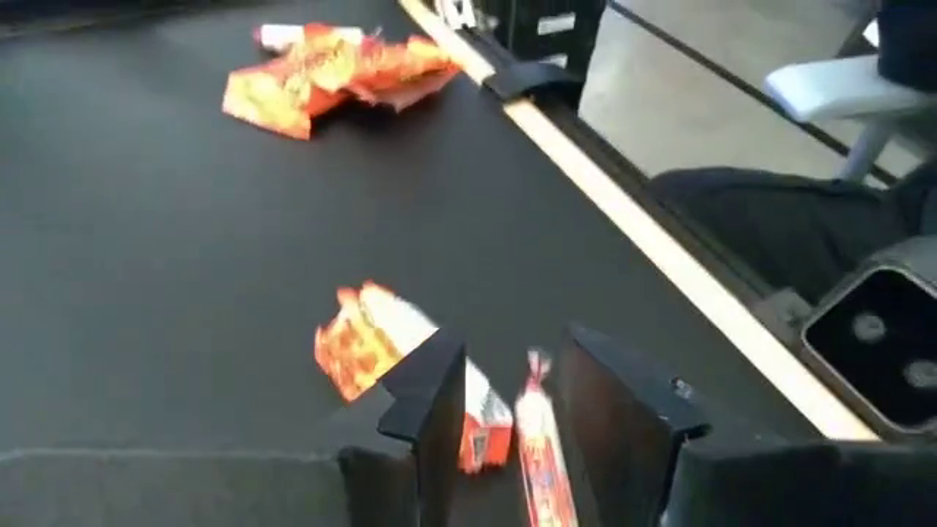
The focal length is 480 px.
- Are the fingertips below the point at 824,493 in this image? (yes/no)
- No
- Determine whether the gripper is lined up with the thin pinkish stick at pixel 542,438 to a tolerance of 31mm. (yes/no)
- No
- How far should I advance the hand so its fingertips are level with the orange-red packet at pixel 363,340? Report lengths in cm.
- 4.0cm
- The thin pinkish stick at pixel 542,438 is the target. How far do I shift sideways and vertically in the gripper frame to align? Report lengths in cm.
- Right: 1.1cm; down: 4.0cm
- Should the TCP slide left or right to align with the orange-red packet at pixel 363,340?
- Left
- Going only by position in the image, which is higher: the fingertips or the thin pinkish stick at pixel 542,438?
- The fingertips
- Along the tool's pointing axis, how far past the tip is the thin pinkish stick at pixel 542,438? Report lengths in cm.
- 1.8cm
